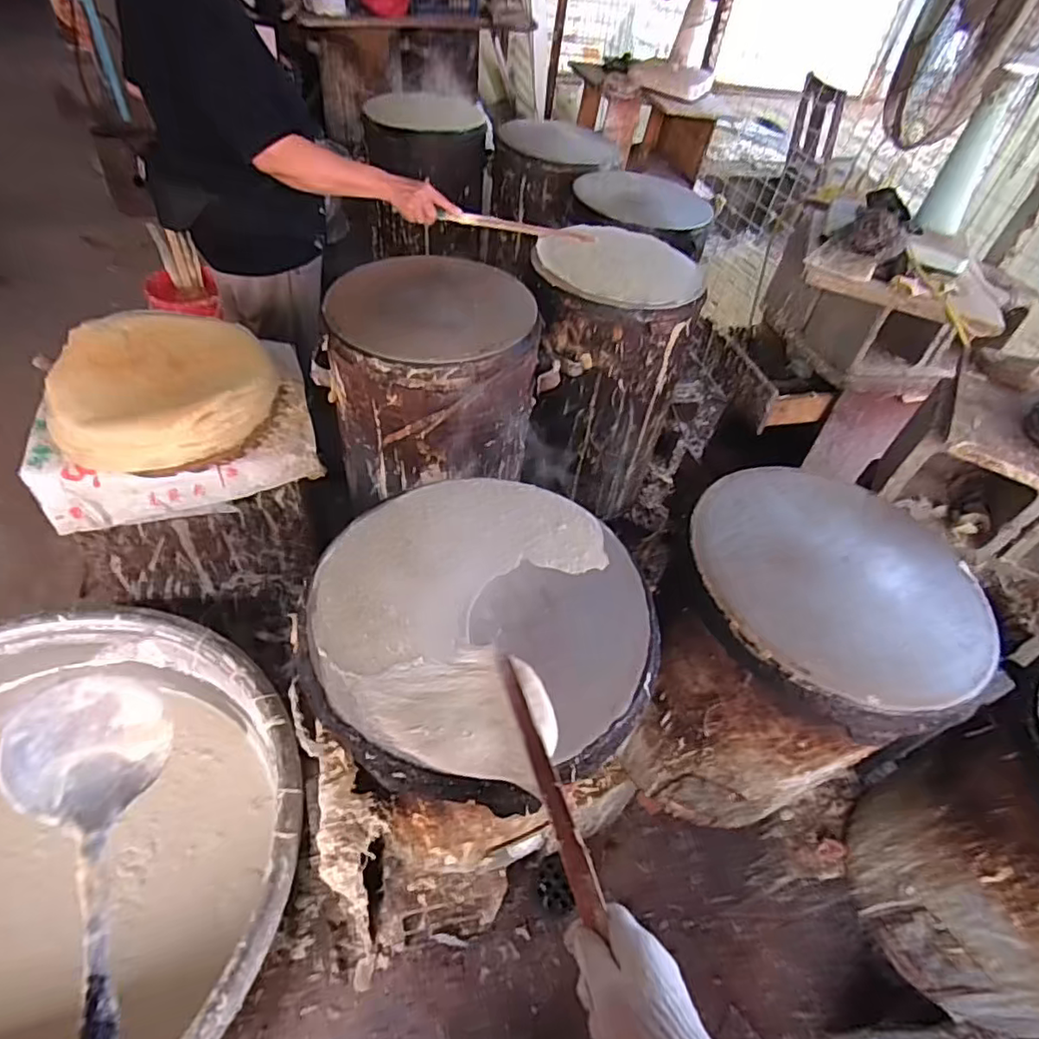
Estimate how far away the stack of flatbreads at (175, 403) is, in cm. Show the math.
Endpoints: (43, 394), (277, 394)
Actual size ≈ 43.4 cm
Apparent size = 277 - 43 = 234 px
Focal length ≈ 600 px
Distance from the camera = focal length × actual size / apparent size = 600 × 43.4 / 234 = 111.3 cm
